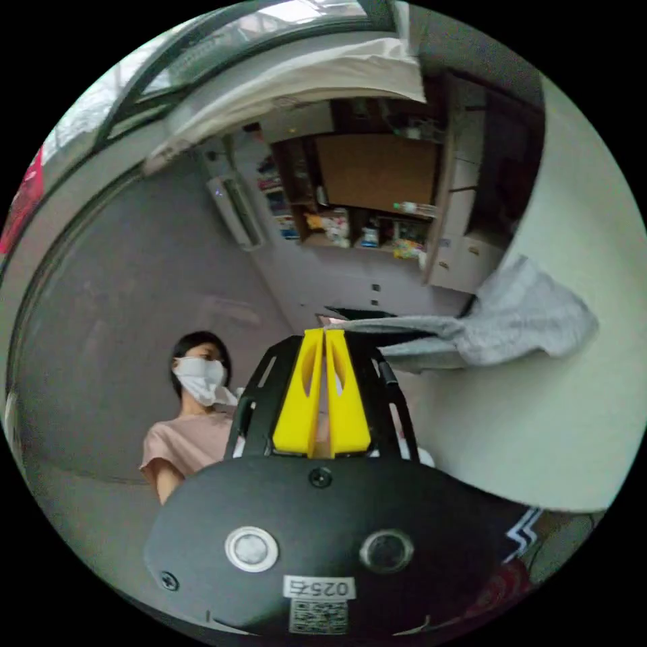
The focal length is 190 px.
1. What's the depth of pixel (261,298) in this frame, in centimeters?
approximately 241.5 centimeters
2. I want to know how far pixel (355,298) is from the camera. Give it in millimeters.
approximately 2122 millimeters
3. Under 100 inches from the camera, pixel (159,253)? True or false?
true
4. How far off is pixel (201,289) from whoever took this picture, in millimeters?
approximately 1569 millimeters
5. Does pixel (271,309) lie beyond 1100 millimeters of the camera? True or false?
true
